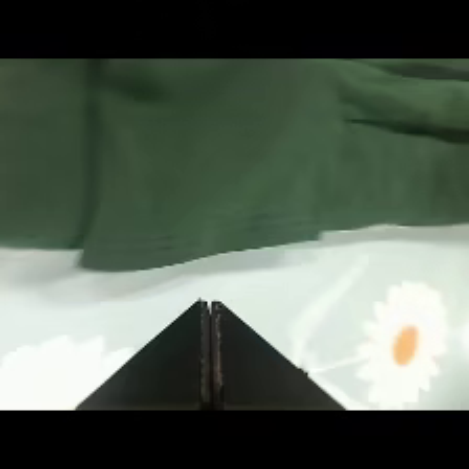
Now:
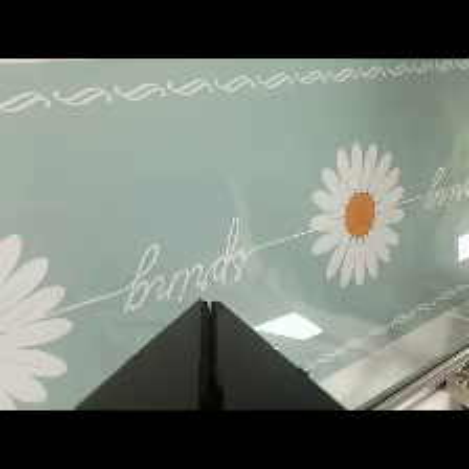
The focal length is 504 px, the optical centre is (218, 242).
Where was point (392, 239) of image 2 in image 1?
[433, 370]
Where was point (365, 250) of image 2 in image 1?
[408, 378]
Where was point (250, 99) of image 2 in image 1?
[325, 240]
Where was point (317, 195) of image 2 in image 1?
[371, 326]
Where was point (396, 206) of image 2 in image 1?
[439, 339]
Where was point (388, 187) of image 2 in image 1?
[434, 322]
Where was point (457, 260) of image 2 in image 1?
out of view
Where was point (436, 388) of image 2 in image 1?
out of view
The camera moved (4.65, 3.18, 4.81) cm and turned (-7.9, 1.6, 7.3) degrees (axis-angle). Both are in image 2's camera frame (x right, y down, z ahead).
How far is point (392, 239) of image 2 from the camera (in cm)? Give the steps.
Same point in image 1: (433, 370)
Lens distortion: small
Without the rotation = (433, 370) rotated by (7.9, -1.6, -7.3) degrees = (422, 271)
Disparity in y = 271 - 239 = 32 px
Pixels from centre = 271 - 242 = 29 px
Depth = (focal length * move down - pixels from centre * move ahead) / disparity = (504 * 3.18 - 29 * 4.81) / 32 = (1602.72 - 139.49) / 32 = 1463.23 / 32 = 45.7 cm
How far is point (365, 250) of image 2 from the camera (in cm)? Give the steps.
Same point in image 1: (408, 378)
Lens distortion: small
Without the rotation = (408, 378) rotated by (7.9, -1.6, -7.3) degrees = (399, 282)
Disparity in x = 399 - 365 = 34 px
Pixels from centre = 399 - 218 = 181 px
Depth = (focal length * move right - pixels from centre * move ahead) / disparity = (504 * 4.65 - 181 * 4.81) / 34 = (2343.6 - 870.61) / 34 = 1472.99 / 34 = 43.3 cm
